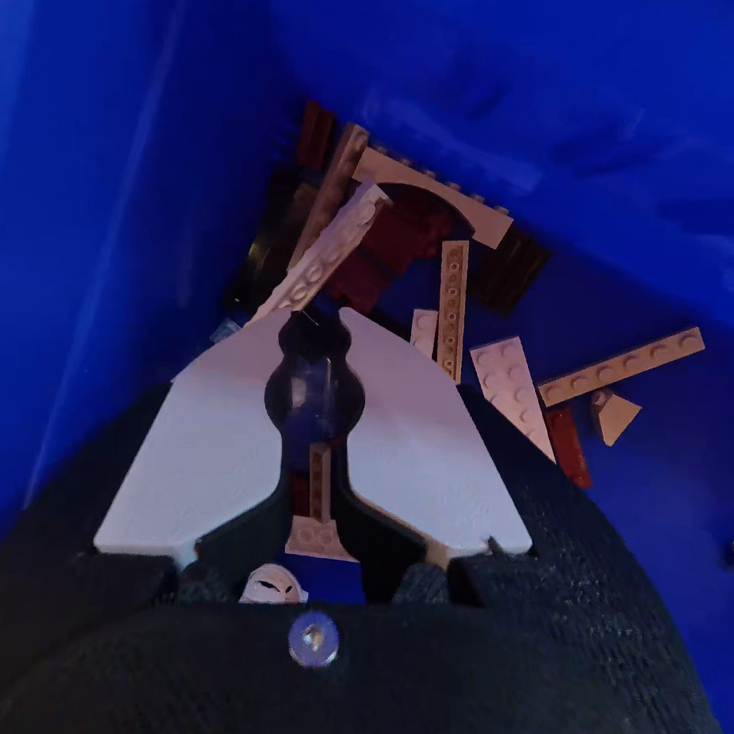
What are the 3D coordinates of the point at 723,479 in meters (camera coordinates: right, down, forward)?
(0.118, 0.037, 0.166)

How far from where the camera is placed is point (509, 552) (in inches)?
2.68

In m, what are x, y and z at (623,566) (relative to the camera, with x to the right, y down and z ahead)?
(0.035, 0.028, 0.068)

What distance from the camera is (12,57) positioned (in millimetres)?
39

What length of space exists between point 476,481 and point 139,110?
80 mm

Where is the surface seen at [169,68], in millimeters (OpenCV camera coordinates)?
(-31, -46, 60)

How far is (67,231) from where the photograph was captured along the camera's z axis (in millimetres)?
59

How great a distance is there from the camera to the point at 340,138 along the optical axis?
124 mm

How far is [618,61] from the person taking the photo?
5.4 cm

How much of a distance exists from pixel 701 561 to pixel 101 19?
22.9cm

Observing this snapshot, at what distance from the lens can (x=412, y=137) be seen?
110 mm

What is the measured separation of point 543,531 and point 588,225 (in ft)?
0.265

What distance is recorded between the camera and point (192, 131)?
0.244ft

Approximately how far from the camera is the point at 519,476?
0.080m

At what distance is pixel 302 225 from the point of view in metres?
0.136

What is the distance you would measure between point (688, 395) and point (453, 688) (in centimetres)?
14.4
